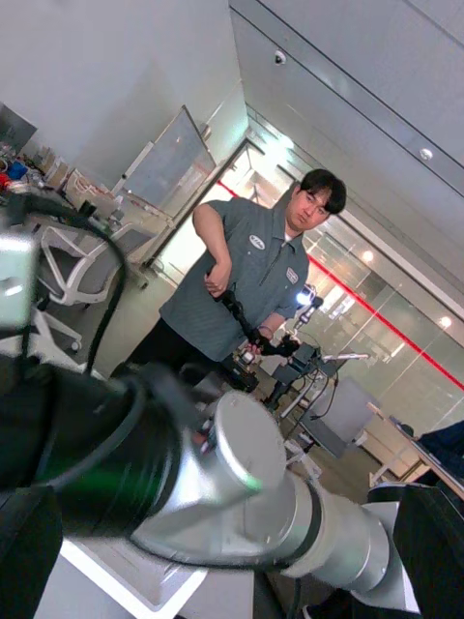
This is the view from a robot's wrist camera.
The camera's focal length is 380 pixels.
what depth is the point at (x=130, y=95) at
~302.7 centimetres.
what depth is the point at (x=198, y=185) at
~501.0 centimetres.
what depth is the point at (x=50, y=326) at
~238.5 centimetres.
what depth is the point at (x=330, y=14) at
~254.4 centimetres.
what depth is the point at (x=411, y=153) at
~323.6 centimetres.
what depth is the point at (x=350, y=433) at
~348.9 centimetres.
